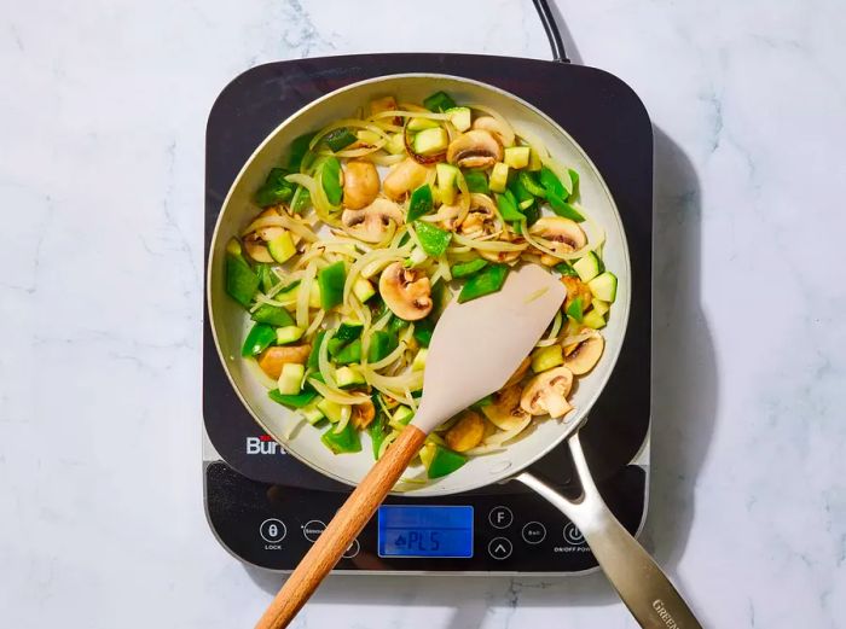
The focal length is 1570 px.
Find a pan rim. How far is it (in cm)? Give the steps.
Pixel: (619, 308)
Endpoints: (253, 152), (590, 409)
Apparent span = sqrt((590 - 253)^2 + (409 - 152)^2) = 424 px
True span: about 26.6 cm
Depth = focal length * true span / apparent span = 1570 * 26.6 / 424 = 98.5 cm
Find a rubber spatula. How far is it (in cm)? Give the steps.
Pixel: (448, 391)
Endpoints: (264, 627), (543, 272)
Apparent span = sqrt((543 - 264)^2 + (627 - 272)^2) = 452 px
True span: about 28.5 cm
Depth = focal length * true span / apparent span = 1570 * 28.5 / 452 = 99.0 cm
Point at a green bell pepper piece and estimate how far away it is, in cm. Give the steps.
Pixel: (241, 279)
Endpoints: (232, 254), (248, 306)
Apparent span = sqrt((248 - 232)^2 + (306 - 254)^2) = 54 px
True span: about 3.5 cm
Depth = focal length * true span / apparent span = 1570 * 3.5 / 54 = 101.8 cm
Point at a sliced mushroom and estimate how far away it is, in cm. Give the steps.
Pixel: (371, 220)
Endpoints: (343, 228), (401, 211)
Apparent span = sqrt((401 - 343)^2 + (228 - 211)^2) = 60 px
True span: about 3.9 cm
Depth = focal length * true span / apparent span = 1570 * 3.9 / 60 = 102.0 cm
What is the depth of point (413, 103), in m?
1.021
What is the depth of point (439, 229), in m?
1.006
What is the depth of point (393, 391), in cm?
102.1
